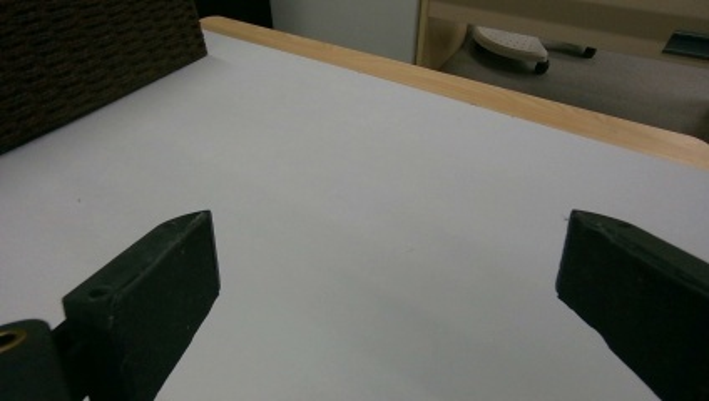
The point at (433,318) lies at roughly 23.1 cm from the camera.
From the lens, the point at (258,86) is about 45.1 cm away.
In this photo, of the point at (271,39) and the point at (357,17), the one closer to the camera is the point at (271,39).
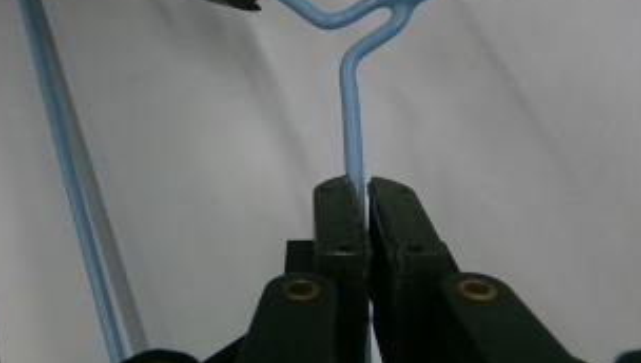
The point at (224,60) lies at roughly 17.1 cm from the camera.
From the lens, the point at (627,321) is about 14.3 cm away.
